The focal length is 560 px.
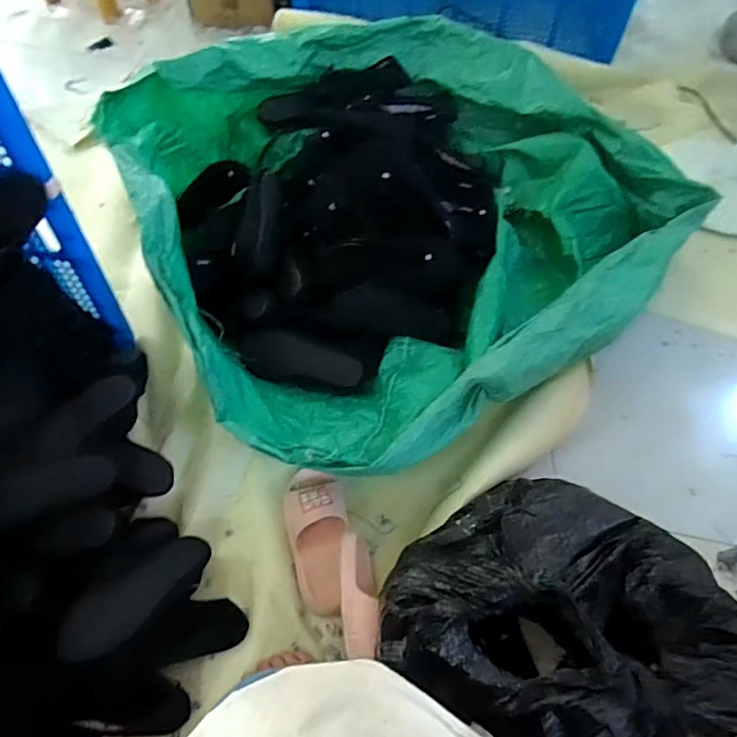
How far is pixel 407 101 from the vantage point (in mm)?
1346

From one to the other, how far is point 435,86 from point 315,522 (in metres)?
1.052

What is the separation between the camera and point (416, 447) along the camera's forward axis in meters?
0.854

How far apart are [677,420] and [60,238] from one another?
118.3cm

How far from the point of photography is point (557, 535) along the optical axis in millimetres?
809

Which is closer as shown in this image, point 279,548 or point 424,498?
point 279,548

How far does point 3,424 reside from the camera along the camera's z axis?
0.757 meters

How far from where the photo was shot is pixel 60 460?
797 millimetres

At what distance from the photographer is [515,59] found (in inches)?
54.39

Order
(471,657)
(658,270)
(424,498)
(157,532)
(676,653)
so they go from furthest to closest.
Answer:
(658,270) > (424,498) > (157,532) > (676,653) > (471,657)

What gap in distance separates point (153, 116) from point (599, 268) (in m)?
1.040

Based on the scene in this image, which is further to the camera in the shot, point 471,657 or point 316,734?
point 471,657

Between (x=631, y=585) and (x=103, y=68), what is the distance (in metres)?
1.877

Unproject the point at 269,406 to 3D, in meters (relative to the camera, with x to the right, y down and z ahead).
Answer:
(-0.185, 0.073, 1.041)

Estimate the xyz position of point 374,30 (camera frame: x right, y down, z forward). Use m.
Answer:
(0.014, -0.837, 1.413)

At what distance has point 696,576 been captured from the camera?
76.9 cm

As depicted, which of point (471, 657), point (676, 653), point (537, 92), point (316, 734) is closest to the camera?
point (316, 734)

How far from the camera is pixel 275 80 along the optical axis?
1351mm

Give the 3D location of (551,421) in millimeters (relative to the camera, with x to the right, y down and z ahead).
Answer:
(352, 104, 1080)

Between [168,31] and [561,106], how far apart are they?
133.4 cm

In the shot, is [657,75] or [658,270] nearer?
[658,270]

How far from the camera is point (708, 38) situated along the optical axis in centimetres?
206.5

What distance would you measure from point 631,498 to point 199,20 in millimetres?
1978
